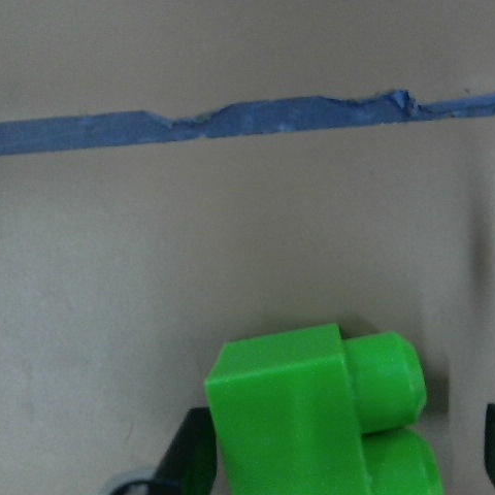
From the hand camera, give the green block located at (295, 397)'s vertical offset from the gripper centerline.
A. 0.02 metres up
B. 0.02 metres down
A.

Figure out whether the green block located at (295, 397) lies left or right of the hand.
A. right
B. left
B.

